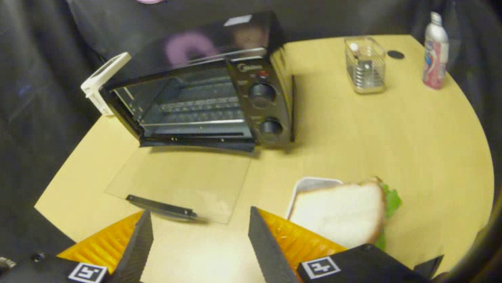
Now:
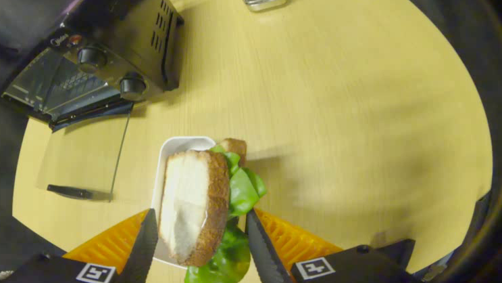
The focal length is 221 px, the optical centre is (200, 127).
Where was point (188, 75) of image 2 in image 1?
[303, 133]
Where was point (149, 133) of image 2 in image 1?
[263, 173]
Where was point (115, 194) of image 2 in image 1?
[214, 220]
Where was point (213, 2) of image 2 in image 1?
[321, 75]
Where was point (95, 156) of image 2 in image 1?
[192, 182]
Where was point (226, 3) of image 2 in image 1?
[333, 79]
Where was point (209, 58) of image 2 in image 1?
[322, 123]
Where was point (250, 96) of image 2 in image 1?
[355, 160]
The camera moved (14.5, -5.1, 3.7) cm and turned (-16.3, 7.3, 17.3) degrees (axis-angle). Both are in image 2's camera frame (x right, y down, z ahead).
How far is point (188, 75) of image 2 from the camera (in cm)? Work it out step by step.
In image 1: (303, 133)
Lens distortion: too large to triangulate
Depth ~ 35.5 cm
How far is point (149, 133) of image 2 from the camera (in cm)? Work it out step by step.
In image 1: (263, 173)
Lens distortion: too large to triangulate
Depth ~ 33.5 cm
